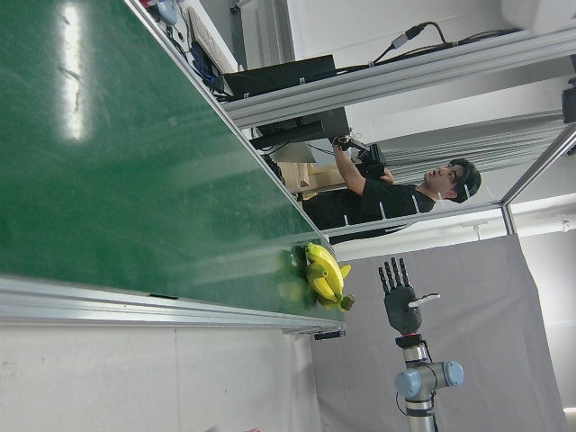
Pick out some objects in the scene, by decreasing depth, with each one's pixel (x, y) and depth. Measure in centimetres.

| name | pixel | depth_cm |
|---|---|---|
| white keyboard | [204, 32] | 135.7 |
| yellow banana bunch | [324, 274] | 102.4 |

